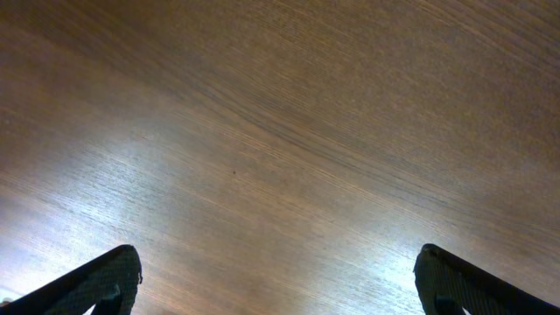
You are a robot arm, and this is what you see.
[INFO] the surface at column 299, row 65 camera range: 0.28 m
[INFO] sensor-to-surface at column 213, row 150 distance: 0.31 m
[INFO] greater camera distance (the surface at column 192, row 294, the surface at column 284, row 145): the surface at column 192, row 294
